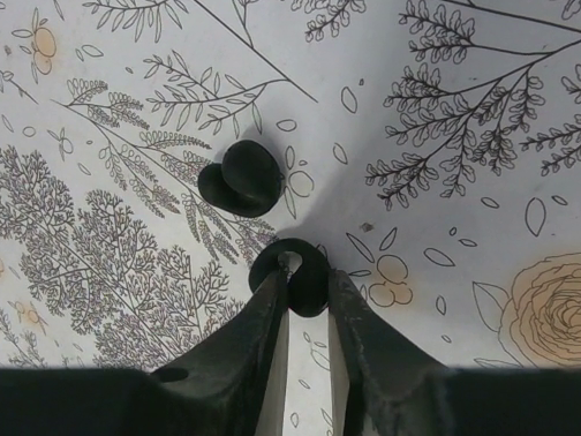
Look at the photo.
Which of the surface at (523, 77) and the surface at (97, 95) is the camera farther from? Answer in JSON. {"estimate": "surface at (97, 95)"}
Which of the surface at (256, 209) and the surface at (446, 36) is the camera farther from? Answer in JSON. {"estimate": "surface at (256, 209)"}
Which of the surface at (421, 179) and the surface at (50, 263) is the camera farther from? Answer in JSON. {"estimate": "surface at (50, 263)"}
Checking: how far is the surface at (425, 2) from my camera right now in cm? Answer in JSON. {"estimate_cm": 11.8}
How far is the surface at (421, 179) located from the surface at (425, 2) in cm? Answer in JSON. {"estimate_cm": 4.4}
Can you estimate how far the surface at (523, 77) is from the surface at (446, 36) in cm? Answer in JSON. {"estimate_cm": 2.1}
